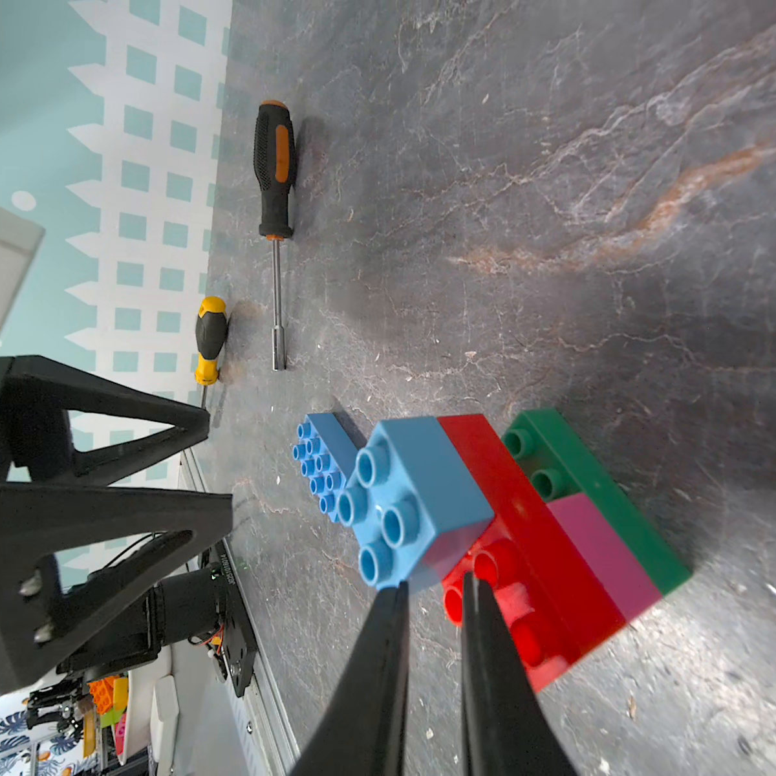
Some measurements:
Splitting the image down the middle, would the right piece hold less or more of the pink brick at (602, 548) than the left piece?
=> more
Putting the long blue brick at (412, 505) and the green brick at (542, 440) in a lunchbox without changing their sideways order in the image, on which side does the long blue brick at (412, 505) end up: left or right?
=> left
